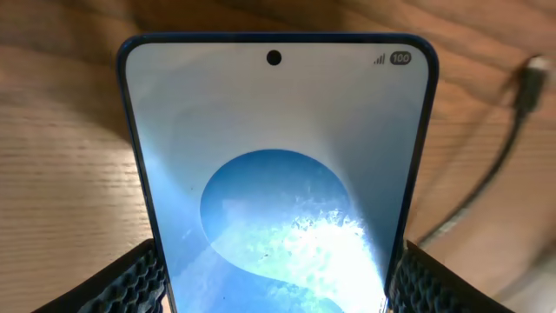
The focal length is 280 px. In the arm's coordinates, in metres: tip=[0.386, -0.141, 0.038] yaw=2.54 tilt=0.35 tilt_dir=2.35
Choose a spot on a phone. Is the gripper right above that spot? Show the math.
Phone: at (278, 165)
Going straight down, the gripper lands at: (277, 256)
Gap right in the image ~ -0.001 m
Gap up in the image ~ 0.039 m
Image right, in the arm's axes = (cos(yaw), sin(yaw)) = (cos(2.54), sin(2.54)) = (-0.824, 0.566)
Image up, in the arm's axes = (-sin(yaw), cos(yaw)) = (-0.566, -0.824)
Move = gap right * image right + gap up * image up = -0.001 * (-0.824, 0.566) + 0.039 * (-0.566, -0.824) = (-0.021, -0.033) m
Goal = tip + move = (0.386, -0.141) + (-0.021, -0.033) = (0.365, -0.174) m
Distance to move = sqrt((-0.021)**2 + (-0.033)**2) = 0.039 m
Lined up (within 0.02 m)? 0.039 >= 0.02, so no
